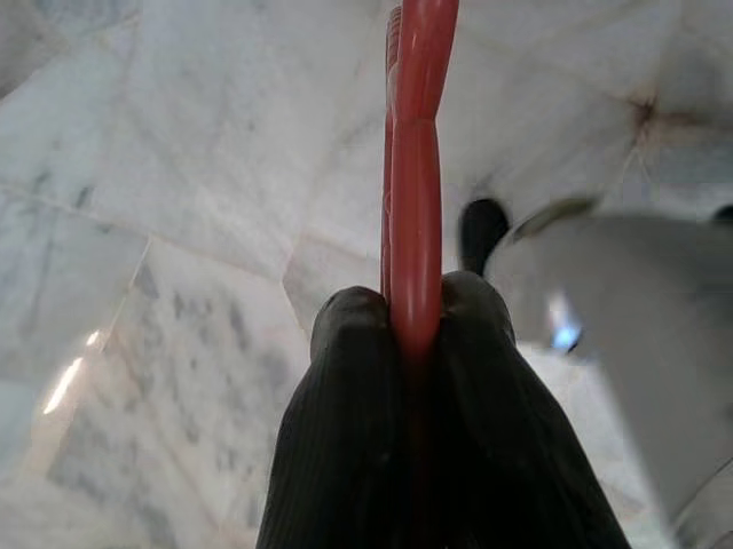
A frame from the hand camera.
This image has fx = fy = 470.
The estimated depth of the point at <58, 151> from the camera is 69 centimetres.
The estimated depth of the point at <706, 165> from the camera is 57 centimetres.
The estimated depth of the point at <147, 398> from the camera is 74 centimetres.
